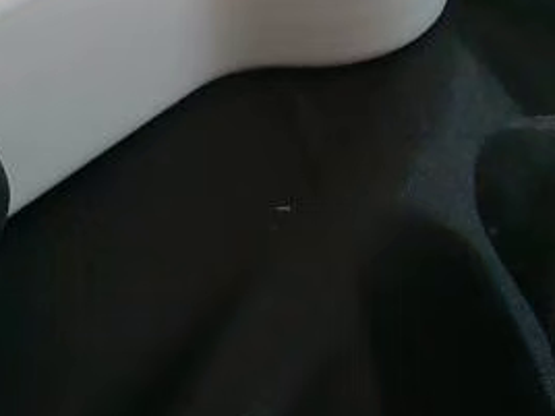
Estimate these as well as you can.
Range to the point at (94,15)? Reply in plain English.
The point at (94,15) sits about 101 mm away.
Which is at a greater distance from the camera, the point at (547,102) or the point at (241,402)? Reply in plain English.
the point at (547,102)
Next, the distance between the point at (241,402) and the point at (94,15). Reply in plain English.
About 49 mm.
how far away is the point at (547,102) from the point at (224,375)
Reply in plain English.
Around 69 mm, point to point.
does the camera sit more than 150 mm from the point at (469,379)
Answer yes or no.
No.
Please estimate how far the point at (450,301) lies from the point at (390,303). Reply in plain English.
Around 7 mm, point to point.
